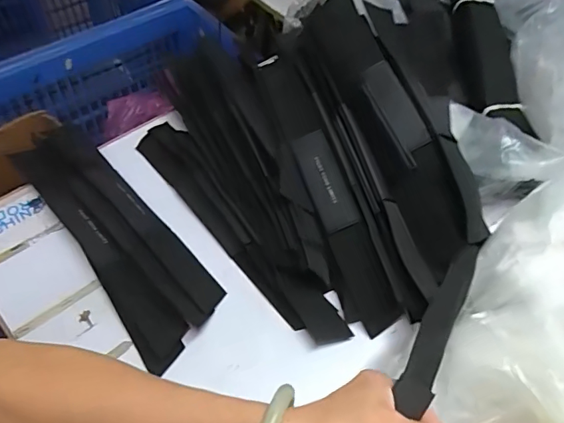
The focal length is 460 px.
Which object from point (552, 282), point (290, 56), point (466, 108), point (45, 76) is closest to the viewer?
point (552, 282)

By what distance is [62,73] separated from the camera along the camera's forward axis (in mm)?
1070

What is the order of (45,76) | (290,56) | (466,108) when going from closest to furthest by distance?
(290,56), (466,108), (45,76)

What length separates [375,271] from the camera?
0.434 m

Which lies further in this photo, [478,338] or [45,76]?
[45,76]

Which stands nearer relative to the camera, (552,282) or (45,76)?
(552,282)

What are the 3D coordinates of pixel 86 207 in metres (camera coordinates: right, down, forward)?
(-0.204, -0.004, 0.472)

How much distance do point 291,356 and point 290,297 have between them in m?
0.056

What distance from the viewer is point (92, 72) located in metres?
1.157

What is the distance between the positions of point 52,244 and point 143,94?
88.9 cm

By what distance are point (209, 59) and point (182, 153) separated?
0.122 metres

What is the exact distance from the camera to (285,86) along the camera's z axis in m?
0.501

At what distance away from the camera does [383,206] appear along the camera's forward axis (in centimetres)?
43.2

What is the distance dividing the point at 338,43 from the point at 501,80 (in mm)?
211

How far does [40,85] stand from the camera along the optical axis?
1.063 metres

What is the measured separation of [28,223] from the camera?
0.467 meters

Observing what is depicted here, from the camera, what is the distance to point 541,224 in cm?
36.4

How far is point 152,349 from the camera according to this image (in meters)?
0.407

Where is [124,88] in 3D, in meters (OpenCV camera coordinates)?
(-0.423, -0.326, 1.230)

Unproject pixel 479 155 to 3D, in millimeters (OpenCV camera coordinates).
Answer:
(202, -56, 488)

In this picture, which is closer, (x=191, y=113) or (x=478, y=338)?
(x=478, y=338)

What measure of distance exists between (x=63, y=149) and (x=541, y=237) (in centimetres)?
48.8

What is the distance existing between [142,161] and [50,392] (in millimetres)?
315
